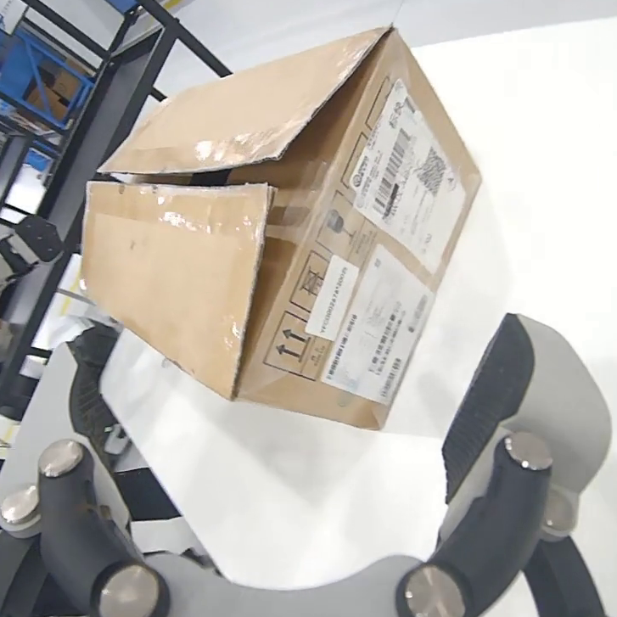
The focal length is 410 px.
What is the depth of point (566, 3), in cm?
104.3
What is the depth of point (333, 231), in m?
0.248
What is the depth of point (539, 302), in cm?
29.0
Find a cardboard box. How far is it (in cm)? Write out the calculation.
Location: (289, 286)
Edges: (204, 384), (341, 40)
Apparent size = √((341 - 204)² + (384 - 40)²) = 370 px
Real size ≈ 23.2 cm
Depth = focal length · real size / apparent size = 410 · 23.2 / 370 = 25.7 cm
